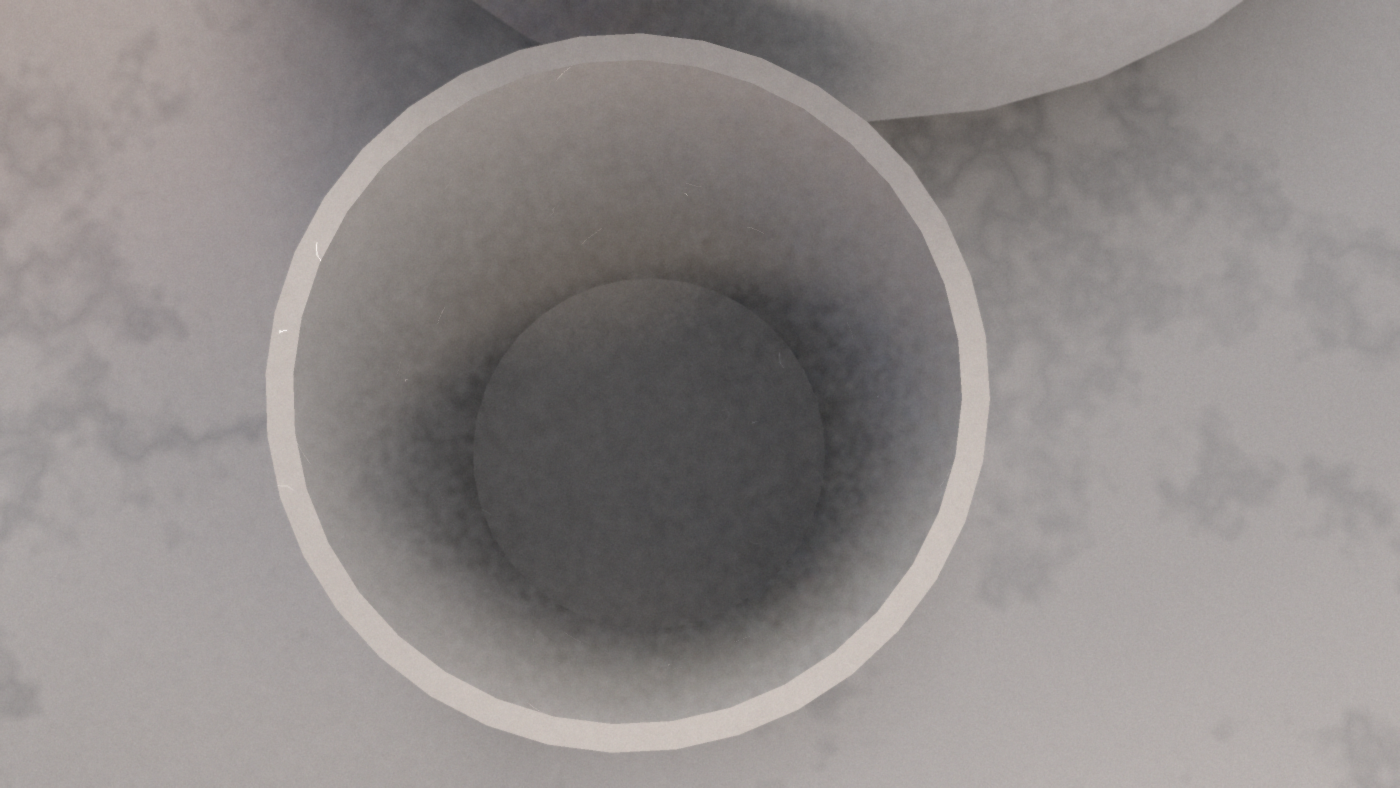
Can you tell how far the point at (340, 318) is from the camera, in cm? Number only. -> 27
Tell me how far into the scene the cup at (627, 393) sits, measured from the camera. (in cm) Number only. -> 33
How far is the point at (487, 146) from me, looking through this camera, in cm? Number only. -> 27
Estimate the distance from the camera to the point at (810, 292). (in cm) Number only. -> 30
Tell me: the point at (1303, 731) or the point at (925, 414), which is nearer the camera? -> point at (925, 414)
